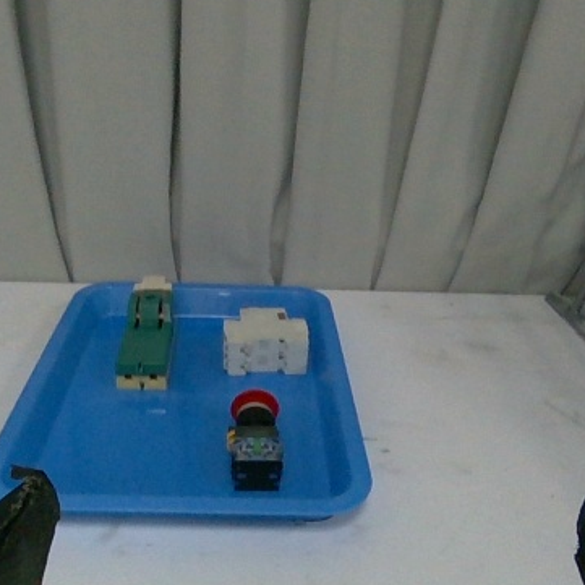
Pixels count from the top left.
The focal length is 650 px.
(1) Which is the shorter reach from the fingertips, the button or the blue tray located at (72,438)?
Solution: The button.
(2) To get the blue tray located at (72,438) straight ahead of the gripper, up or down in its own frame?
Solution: Down.
